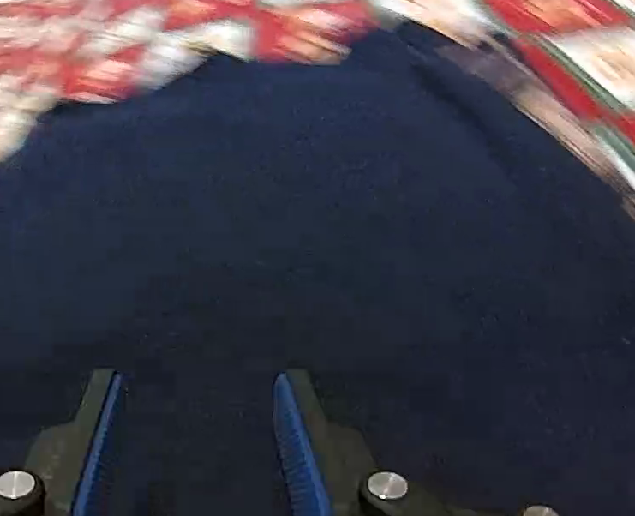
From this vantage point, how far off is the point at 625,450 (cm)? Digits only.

13.0

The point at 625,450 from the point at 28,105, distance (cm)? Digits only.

51.1

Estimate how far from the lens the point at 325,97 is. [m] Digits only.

0.256

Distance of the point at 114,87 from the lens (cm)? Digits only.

39.2

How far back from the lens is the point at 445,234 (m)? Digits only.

0.185

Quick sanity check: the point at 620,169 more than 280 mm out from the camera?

no

